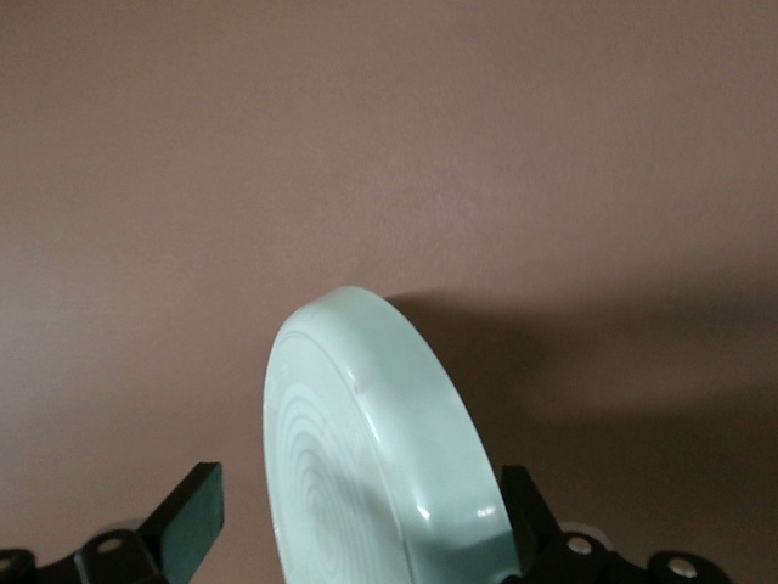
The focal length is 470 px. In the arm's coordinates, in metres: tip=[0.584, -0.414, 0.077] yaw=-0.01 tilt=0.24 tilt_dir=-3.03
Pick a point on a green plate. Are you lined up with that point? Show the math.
Green plate: at (366, 426)
Spot straight below the gripper: (363, 475)
Offset right in the image ≈ 0.012 m
Offset up in the image ≈ 0.030 m
Image right, in the arm's axes = (cos(yaw), sin(yaw)) = (cos(-0.01), sin(-0.01)) = (1.000, -0.010)
Image up, in the arm's axes = (-sin(yaw), cos(yaw)) = (0.010, 1.000)
Move = offset right × image right + offset up × image up = 0.012 × (1.000, -0.010) + 0.030 × (0.010, 1.000) = (0.012, 0.030) m
Target = tip + move = (0.584, -0.414) + (0.012, 0.030) = (0.596, -0.384) m
Length of the move = √(0.012² + 0.030²) = 0.032 m
Lined up (within 0.02 m)? 0.032 ≥ 0.02, so no
